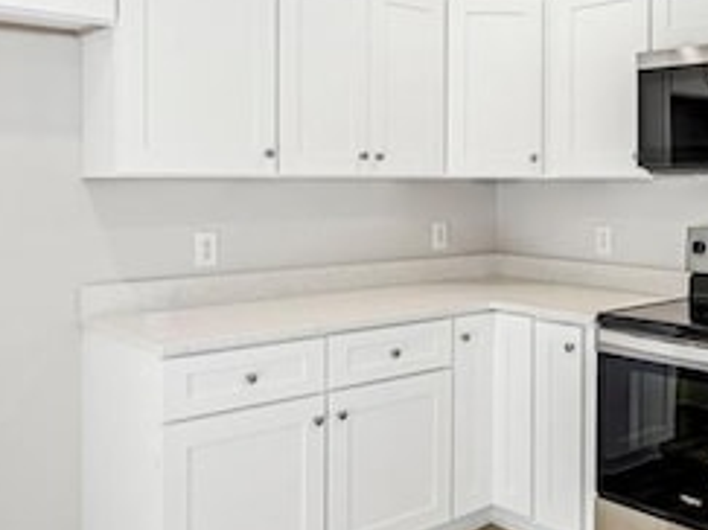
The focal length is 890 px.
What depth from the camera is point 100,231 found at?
316 centimetres

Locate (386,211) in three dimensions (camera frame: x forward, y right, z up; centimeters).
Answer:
(385, 16, 24)

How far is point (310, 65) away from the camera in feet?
10.5

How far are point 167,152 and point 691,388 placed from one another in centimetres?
179

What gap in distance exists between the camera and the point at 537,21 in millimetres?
3432

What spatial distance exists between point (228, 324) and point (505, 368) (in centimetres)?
103

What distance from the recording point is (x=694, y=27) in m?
2.90

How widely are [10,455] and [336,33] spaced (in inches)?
68.5

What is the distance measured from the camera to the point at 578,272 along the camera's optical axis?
379cm

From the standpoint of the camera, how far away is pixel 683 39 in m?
2.94

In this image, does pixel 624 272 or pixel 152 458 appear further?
pixel 624 272

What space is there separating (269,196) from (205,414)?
1.04m

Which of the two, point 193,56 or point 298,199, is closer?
point 193,56

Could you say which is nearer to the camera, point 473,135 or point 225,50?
point 225,50

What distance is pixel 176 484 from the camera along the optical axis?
2.71m

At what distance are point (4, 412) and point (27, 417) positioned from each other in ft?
0.24

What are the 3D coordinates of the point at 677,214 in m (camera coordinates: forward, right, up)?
(3.37, 1.29, 0.20)

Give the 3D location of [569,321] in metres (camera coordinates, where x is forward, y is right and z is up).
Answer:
(3.05, 0.76, -0.19)

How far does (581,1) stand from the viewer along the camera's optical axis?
10.8 ft

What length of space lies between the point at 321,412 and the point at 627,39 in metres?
1.71

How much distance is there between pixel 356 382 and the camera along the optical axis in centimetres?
302
